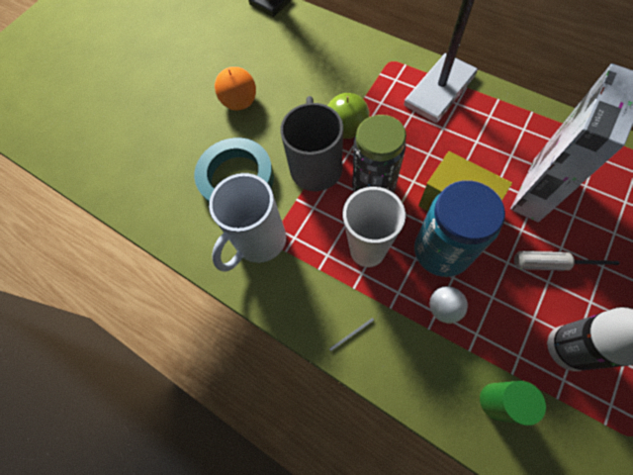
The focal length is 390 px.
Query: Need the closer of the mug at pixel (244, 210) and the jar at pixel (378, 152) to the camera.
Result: the jar
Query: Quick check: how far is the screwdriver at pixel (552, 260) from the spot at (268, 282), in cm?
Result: 35.8 cm
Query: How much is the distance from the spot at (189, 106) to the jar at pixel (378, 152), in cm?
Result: 36.4 cm
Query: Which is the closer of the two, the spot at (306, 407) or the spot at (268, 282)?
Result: the spot at (268, 282)
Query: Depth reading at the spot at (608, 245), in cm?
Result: 50.7 cm
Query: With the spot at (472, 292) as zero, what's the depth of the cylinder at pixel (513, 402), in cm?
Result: -11.3 cm
